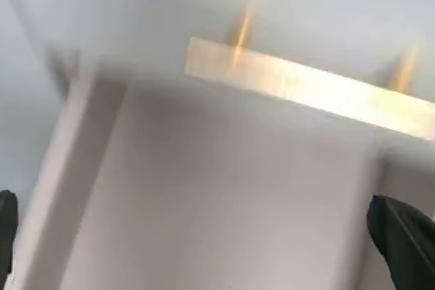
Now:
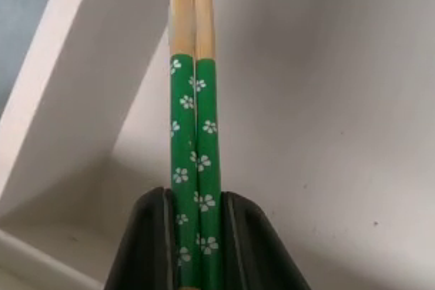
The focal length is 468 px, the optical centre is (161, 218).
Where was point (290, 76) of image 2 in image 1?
[177, 246]
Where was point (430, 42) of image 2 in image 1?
[258, 217]
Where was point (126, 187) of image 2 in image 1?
out of view
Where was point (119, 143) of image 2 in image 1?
out of view
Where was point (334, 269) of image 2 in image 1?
out of view
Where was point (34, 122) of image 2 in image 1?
out of view
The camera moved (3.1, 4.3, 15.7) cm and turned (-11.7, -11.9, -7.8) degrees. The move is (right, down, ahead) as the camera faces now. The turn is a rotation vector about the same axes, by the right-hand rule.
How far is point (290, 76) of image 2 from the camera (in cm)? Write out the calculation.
Match in image 1: (177, 246)
Lens distortion: small
Corrected for the turn = (177, 246) rotated by (11.7, 11.9, 7.8) degrees = (280, 158)
Disparity in y = 158 − 76 = 82 px
Pixels from centre = 158 − 218 = -60 px
Depth = (focal length × move down − pixels from centre × move ahead) / disparity = (468 × 4.3 − (-60) × 15.7) / 82 = (2012.4 − (-942)) / 82 = 2954.4 / 82 = 36.0 cm
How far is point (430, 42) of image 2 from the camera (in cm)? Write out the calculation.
Match in image 1: (258, 217)
Lens distortion: small
Corrected for the turn = (258, 217) rotated by (11.7, 11.9, 7.8) degrees = (375, 138)
Disparity in y = 138 − 42 = 96 px
Pixels from centre = 138 − 218 = -80 px
Depth = (focal length × move down − pixels from centre × move ahead) / disparity = (468 × 4.3 − (-80) × 15.7) / 96 = (2012.4 − (-1256)) / 96 = 3268.4 / 96 = 34.0 cm
